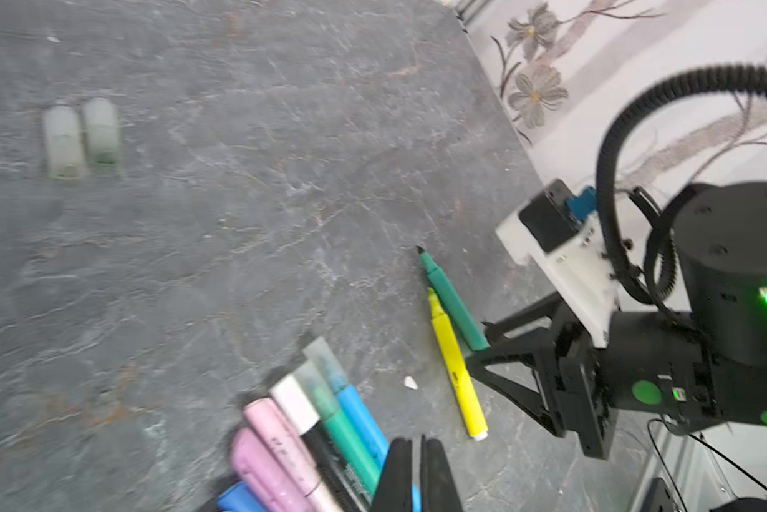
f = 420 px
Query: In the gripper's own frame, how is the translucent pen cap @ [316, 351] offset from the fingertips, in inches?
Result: left by 2.6 / down by 4.3 / forward by 5.9
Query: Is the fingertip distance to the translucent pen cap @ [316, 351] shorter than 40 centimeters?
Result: Yep.
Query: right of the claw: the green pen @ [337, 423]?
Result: Nope.
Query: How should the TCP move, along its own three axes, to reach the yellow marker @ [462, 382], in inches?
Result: right by 1.5 / down by 7.3 / forward by 7.6
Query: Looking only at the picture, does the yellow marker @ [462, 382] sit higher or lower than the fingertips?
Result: Higher.
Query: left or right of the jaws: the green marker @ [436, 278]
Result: right
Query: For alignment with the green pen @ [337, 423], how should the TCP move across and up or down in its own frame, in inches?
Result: left by 1.9 / down by 5.5
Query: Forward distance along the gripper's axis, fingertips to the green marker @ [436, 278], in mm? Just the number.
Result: 262
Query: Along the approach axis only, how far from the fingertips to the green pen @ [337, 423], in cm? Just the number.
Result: 12.0
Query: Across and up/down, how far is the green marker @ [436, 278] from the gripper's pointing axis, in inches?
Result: right by 0.8 / down by 5.2
